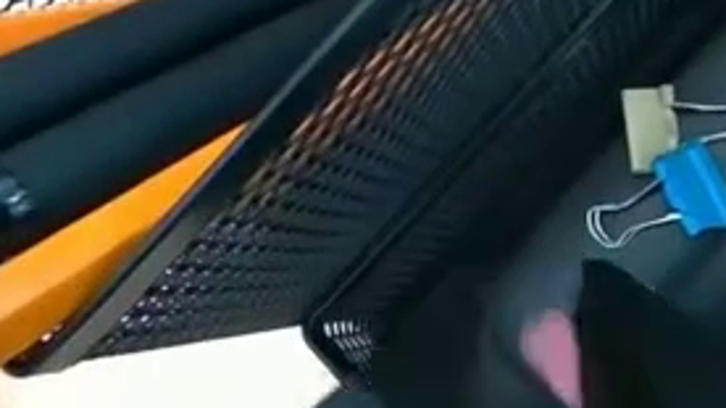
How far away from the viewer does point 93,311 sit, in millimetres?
Along the camera's viewing axis, point 93,311 is 74 mm out.
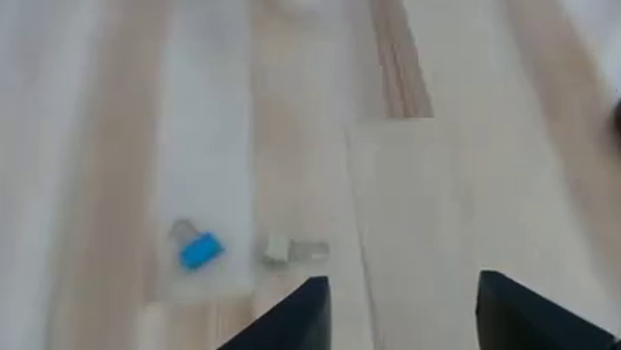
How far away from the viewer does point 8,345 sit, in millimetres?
Along the camera's viewing axis, point 8,345 is 205 mm out.
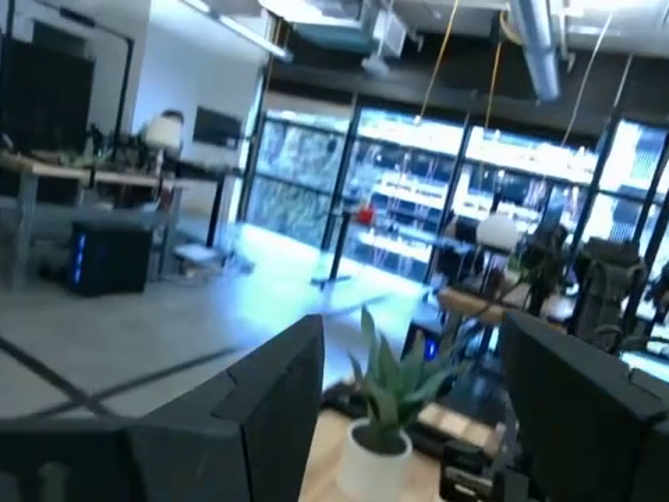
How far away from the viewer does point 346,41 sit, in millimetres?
Along the camera's viewing axis, point 346,41 is 4964 mm out.
